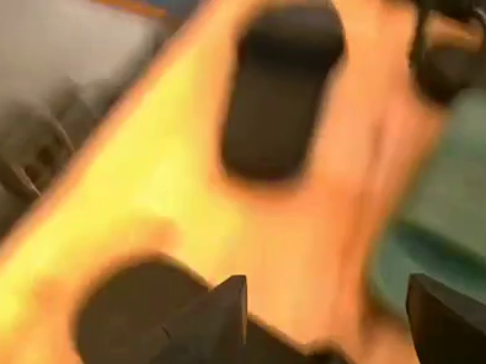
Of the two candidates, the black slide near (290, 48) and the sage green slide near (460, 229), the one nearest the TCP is the sage green slide.
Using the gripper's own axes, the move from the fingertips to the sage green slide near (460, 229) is 0.114 m to the right, 0.050 m down and 0.174 m forward.
